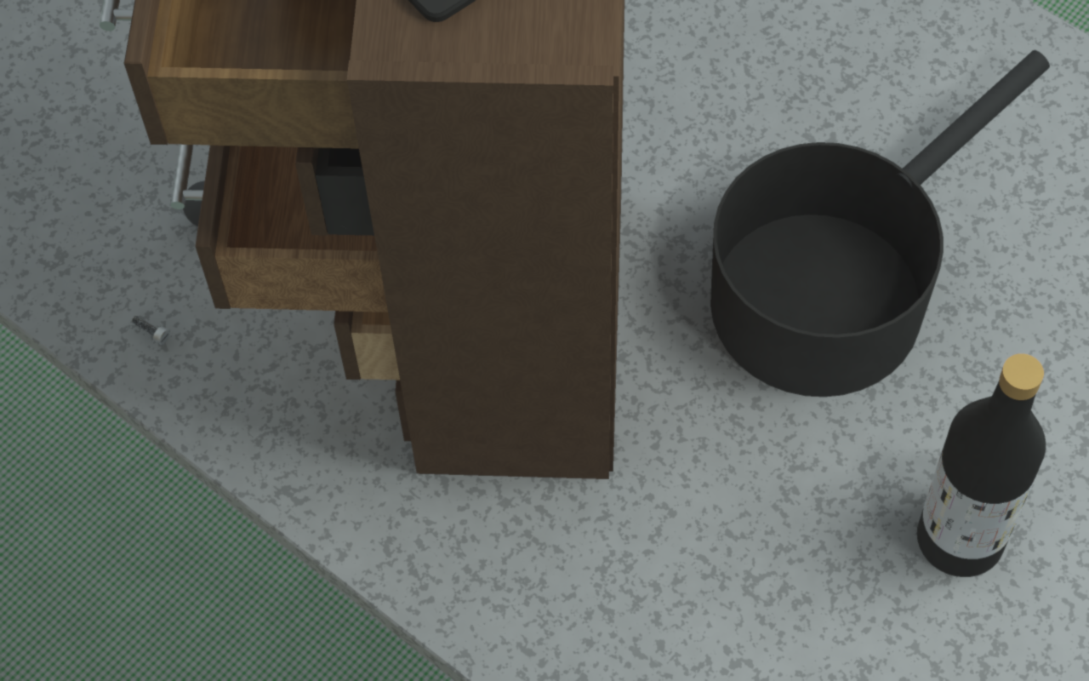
How far off is the bolt located at (156,333) from whoever took this picture? A rough figure will do. 1.9 m
depth check: the spot at (949,455) beyond the pot located at (835,254)? Yes or no? no
Compute the depth of the bottle located at (984,474) in camera coordinates. A rough figure will do. 1.6 m
depth of the spot at (794,139)
A rough figure will do. 2.0 m
